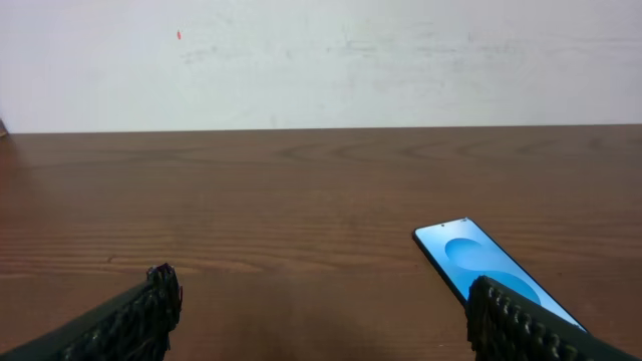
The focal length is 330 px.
### Should the hand be moved left or right to match up with the phone at (464, 254)?
right

### In the direction the gripper is pointing, how far off is the phone at (464, 254)? Measure in metres. Leave out the unit.
0.190

